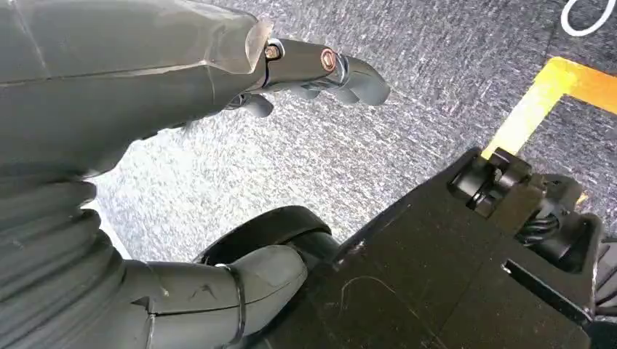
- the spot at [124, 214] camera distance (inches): 50.3
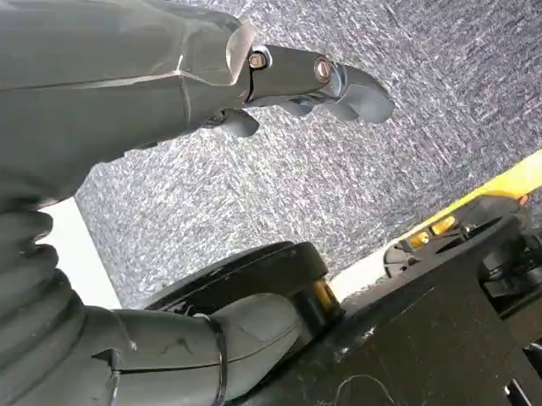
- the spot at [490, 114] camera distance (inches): 19.4
